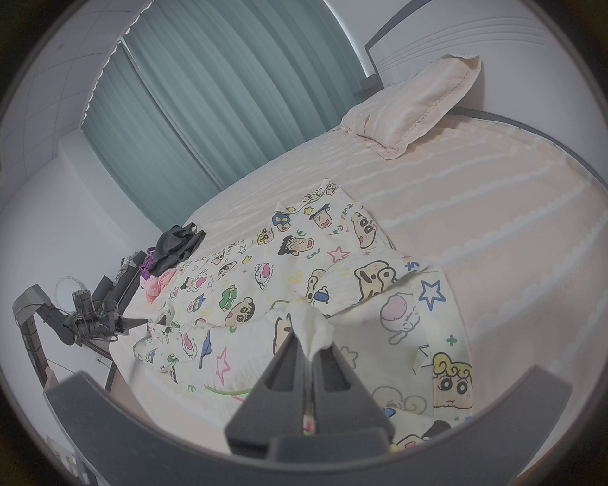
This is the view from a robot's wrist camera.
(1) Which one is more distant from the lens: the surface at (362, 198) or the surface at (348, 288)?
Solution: surface at (362, 198)
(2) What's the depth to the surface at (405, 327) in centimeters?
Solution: 11.5
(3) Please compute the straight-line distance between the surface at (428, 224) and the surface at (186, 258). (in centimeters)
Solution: 70.9
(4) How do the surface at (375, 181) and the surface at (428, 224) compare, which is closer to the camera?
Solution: surface at (428, 224)
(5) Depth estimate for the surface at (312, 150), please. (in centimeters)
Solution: 73.1
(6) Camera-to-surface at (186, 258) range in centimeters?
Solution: 54.1
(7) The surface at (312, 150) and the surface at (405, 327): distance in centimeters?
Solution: 80.6
